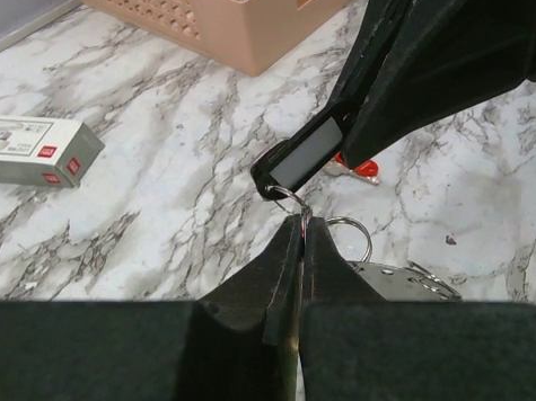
Question: How should I move, left or right, to get my gripper in line with the white rectangular cardboard box @ (25, 150)?
Answer: left

Question: Ignoring left-right and up-down, how far ahead of the fingers along the gripper's pointing direction is the white rectangular cardboard box @ (25, 150)? Give it in centimeters.
Answer: ~17.2 centimeters

